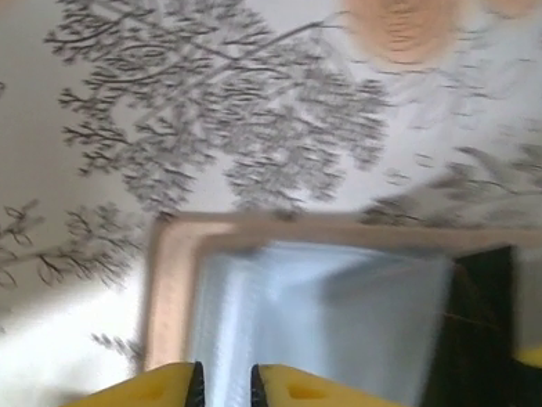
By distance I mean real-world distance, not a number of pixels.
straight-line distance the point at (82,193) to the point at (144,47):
3.2 centimeters
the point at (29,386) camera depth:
10.9 centimeters
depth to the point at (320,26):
12.8 centimeters
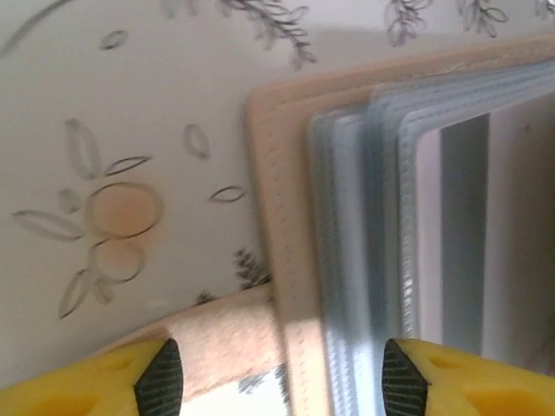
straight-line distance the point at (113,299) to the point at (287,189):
4.0 centimeters
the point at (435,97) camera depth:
9.2 centimeters
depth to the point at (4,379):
8.7 centimeters
